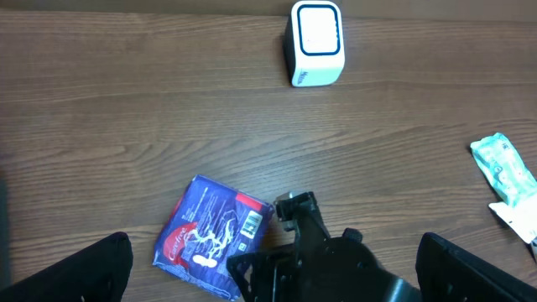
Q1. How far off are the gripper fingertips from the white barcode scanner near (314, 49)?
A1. Something like 0.415 m.

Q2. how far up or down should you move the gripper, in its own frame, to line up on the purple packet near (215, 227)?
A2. It's 0.166 m down in the gripper's frame.

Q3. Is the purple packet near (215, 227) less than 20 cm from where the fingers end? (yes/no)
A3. No

